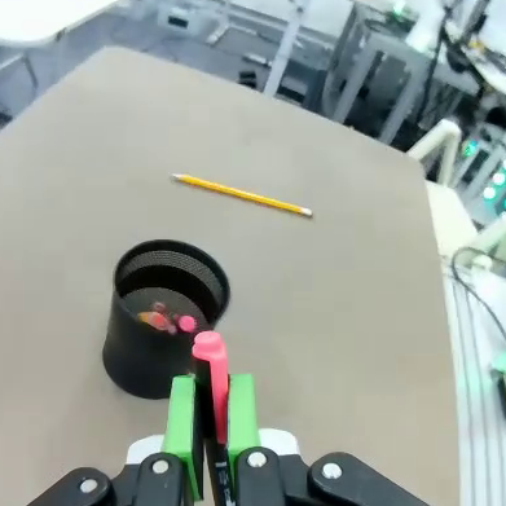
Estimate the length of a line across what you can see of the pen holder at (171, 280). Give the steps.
Physical size ~ 12.5 cm
Edges: (121, 387), (191, 246)
Size in the image = sqrt((191 - 121)**2 + (387 - 246)**2) = 157 px
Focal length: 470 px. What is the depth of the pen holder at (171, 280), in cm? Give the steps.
Depth = focal length * physical size / size in the image = 470 * 12.5 / 157 = 37.4 cm
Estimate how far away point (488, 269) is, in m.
0.849
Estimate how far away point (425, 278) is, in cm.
55.8
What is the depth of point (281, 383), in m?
0.410
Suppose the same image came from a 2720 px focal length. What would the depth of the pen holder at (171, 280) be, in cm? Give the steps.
Depth = focal length * physical size / size in the image = 2720 * 12.5 / 157 = 216.6 cm
